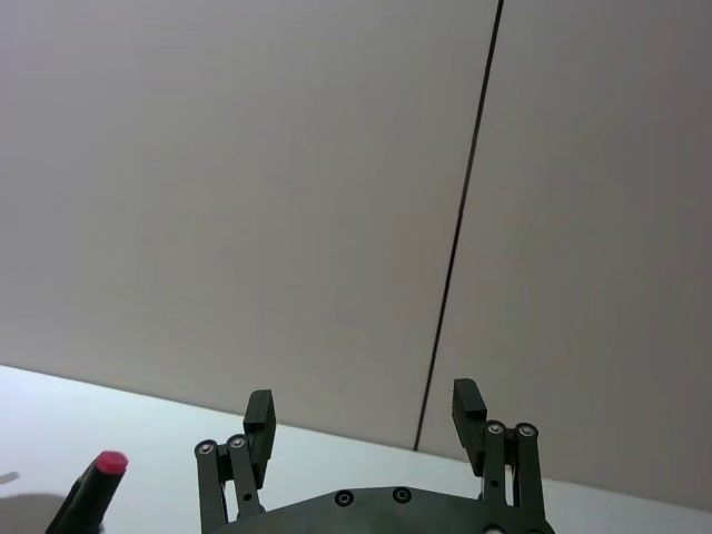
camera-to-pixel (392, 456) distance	44.4 cm
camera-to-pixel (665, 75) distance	32.9 cm
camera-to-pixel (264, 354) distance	46.5 cm
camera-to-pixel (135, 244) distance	45.4 cm
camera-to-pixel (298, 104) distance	38.5 cm
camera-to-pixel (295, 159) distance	40.0 cm
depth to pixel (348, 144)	38.8 cm
